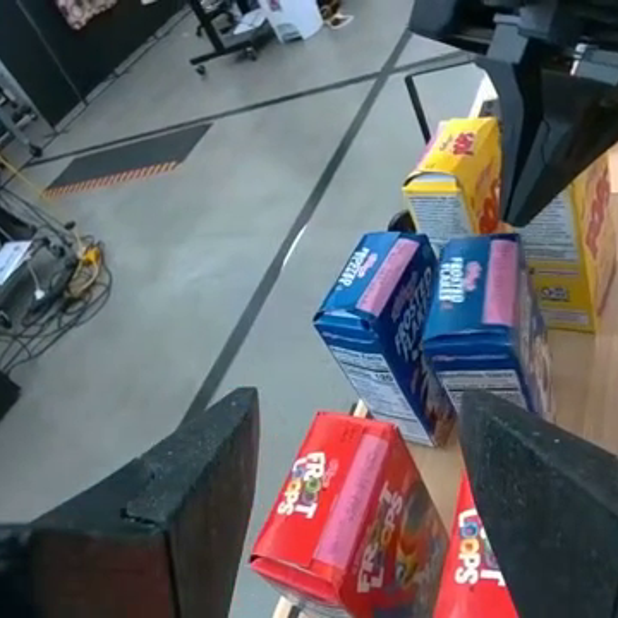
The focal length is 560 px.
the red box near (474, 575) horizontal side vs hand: right
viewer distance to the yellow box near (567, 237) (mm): 311
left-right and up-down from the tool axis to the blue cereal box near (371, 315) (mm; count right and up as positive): (+20, -41)
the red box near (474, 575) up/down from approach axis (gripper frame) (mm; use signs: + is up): -84
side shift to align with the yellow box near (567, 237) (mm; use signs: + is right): +133
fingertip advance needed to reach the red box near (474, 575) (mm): 42
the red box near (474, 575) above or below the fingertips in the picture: below
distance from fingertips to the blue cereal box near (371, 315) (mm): 173
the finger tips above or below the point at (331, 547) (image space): above
